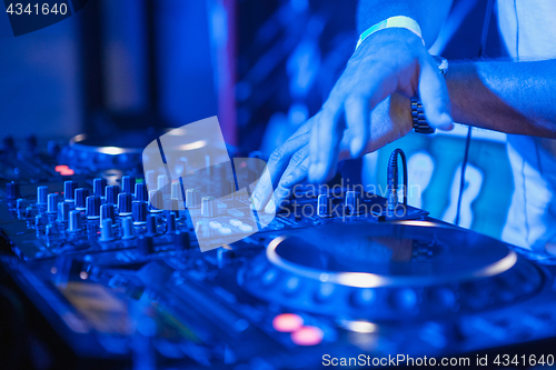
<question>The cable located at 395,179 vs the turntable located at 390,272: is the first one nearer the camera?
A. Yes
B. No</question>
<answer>B</answer>
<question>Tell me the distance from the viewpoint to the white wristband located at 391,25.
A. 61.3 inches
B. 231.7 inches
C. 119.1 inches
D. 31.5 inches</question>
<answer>D</answer>
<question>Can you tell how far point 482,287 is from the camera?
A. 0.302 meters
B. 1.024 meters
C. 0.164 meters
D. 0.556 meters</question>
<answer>D</answer>
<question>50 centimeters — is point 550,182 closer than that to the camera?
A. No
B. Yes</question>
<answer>A</answer>
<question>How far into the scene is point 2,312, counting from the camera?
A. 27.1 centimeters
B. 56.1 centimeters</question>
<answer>B</answer>
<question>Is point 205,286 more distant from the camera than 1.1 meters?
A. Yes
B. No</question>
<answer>B</answer>
